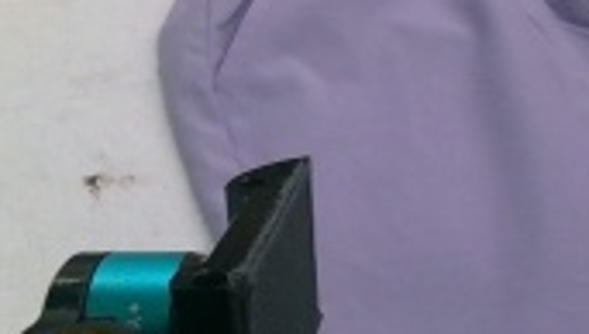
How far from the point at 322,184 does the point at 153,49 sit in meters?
0.086

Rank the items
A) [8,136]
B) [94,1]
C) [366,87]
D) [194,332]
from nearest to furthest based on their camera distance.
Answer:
[194,332] → [8,136] → [366,87] → [94,1]

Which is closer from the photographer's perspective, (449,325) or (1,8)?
(449,325)

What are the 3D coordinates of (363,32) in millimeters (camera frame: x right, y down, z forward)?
(28, -52, 295)

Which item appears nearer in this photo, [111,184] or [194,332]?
[194,332]

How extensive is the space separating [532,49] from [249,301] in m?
0.257

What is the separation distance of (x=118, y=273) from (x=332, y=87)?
0.185 m

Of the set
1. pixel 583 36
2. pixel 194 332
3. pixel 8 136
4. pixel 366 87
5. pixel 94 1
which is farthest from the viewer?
pixel 583 36

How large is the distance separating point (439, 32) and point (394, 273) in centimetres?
13.9

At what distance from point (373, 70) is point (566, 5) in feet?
0.404

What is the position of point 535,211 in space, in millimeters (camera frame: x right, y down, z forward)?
(75, 14, 224)

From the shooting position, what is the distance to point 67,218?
204 millimetres

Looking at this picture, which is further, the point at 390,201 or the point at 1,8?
the point at 1,8

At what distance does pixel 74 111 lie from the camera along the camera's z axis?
0.239m

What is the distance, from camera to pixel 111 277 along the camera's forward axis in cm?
8.6

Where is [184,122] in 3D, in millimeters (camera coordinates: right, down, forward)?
(-32, -13, 240)

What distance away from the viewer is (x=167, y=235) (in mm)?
202

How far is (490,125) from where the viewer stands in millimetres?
257

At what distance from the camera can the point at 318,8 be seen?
30.5 cm

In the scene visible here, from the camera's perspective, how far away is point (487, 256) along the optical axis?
0.207 metres

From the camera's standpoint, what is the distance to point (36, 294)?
0.185 meters

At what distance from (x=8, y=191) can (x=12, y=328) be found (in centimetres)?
4.6

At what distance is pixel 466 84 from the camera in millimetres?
276
